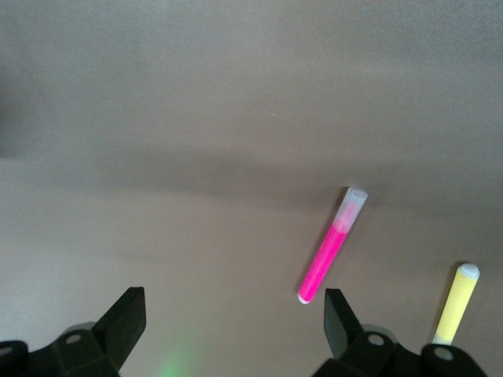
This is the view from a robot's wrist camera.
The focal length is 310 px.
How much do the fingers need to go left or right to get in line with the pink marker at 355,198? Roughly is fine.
Best guess: 90 millimeters right.
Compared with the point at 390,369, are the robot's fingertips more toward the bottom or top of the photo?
The robot's fingertips are closer to the top edge than the point at 390,369.
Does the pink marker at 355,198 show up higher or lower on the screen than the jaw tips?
In the photo, the pink marker at 355,198 appears higher than the jaw tips.
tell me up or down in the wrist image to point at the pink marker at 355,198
The answer is up.
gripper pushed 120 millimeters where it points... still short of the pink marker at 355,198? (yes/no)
No.
